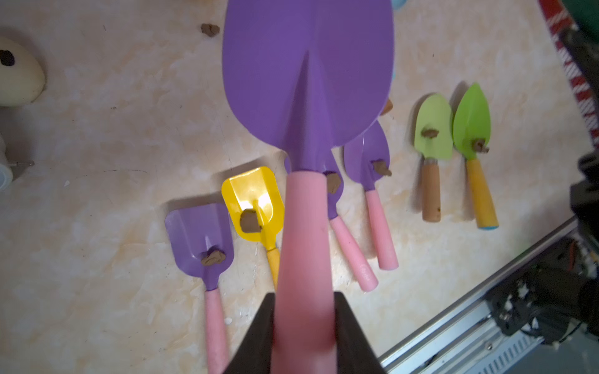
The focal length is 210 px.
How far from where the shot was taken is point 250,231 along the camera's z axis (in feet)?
0.900

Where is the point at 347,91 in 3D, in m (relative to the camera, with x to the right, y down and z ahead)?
(0.019, -0.037, 0.088)

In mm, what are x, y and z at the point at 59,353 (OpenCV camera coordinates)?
(-284, 185, 245)

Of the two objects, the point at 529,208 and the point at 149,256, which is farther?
the point at 529,208

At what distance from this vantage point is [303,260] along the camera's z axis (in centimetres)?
7.5

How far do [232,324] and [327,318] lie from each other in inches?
10.50

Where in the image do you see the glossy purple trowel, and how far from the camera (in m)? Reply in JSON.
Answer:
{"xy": [308, 81], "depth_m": 0.087}

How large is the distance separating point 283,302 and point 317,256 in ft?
0.063

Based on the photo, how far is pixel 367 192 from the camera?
0.305 metres

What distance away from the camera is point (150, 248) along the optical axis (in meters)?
0.265

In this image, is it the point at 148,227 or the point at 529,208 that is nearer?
the point at 148,227

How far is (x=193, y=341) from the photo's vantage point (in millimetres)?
272

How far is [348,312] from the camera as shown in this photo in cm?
8.0

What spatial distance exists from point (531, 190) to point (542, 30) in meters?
0.277

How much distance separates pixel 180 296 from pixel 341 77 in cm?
30.7

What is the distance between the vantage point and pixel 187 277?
272mm

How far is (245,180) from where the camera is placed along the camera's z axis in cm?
27.0
